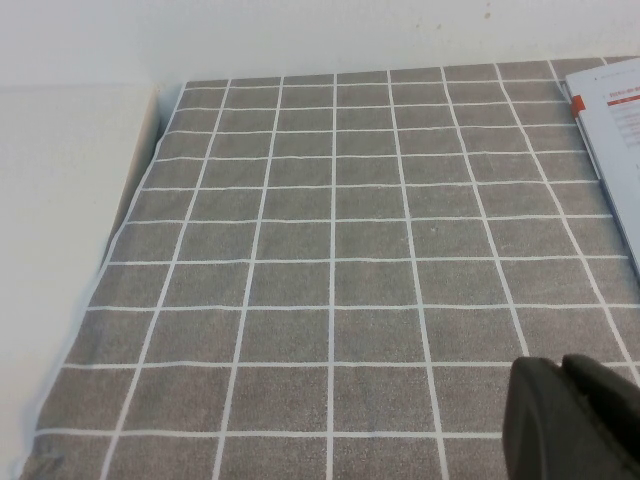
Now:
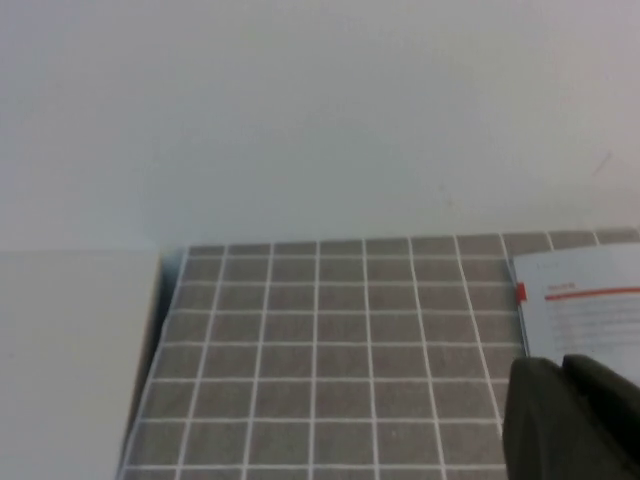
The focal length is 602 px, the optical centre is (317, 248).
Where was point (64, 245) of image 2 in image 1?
[45, 80]
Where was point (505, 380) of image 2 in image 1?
[566, 181]
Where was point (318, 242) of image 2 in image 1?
[336, 74]
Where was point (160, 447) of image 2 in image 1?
[150, 246]
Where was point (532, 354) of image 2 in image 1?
[597, 157]
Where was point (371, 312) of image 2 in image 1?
[400, 129]
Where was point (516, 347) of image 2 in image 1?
[577, 153]
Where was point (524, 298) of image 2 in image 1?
[583, 108]
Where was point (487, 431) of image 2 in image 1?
[548, 225]
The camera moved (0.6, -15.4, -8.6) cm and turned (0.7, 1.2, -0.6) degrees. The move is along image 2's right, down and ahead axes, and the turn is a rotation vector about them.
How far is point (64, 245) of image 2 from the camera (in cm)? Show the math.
In image 1: (45, 80)
Lens distortion: small
With the camera's turn undone = (45, 80) rotated by (-0.7, -1.2, 0.6) degrees = (32, 83)
Shift in y = 83 - 245 = -162 px
Pixels from centre = 83 - 248 = -165 px
Depth = (focal length · move down - pixels from centre · move ahead) / shift = (602 · (-15.4) - (-165) · (-8.6)) / (-162) = (-9270.8 - 1419) / (-162) = -10689.8 / (-162) = 66.0 cm
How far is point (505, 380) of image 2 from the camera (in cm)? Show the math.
In image 1: (566, 181)
Lens distortion: small
With the camera's turn undone = (566, 181) rotated by (-0.7, -1.2, 0.6) degrees = (552, 191)
Shift in y = 191 - 380 = -189 px
Pixels from centre = 191 - 248 = -57 px
Depth = (focal length · move down - pixels from centre · move ahead) / shift = (602 · (-15.4) - (-57) · (-8.6)) / (-189) = (-9270.8 - 490.2) / (-189) = -9761 / (-189) = 51.6 cm
